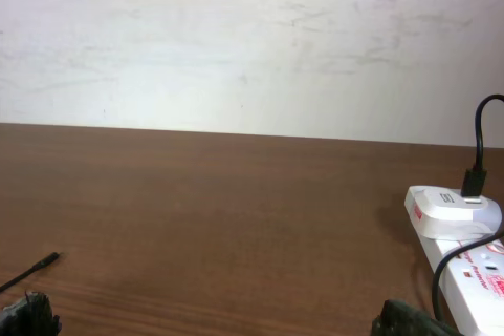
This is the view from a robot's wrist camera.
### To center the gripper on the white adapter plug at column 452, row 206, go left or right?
right

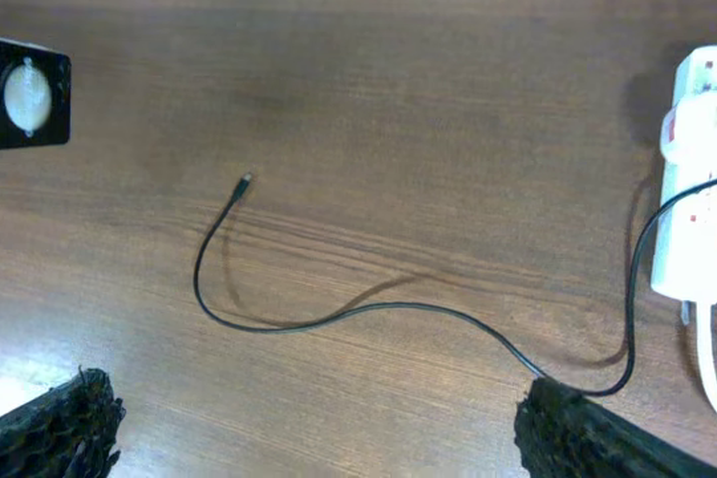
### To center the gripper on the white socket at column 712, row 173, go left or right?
right

